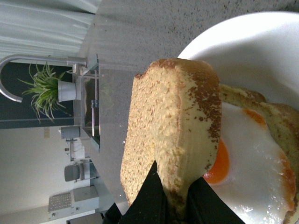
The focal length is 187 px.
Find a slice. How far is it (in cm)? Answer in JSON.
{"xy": [172, 135], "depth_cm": 7.1}
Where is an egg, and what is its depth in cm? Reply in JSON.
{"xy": [248, 163], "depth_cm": 11.2}
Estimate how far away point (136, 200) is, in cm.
6.6
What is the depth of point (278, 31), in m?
0.10
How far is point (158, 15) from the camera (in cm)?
27.1
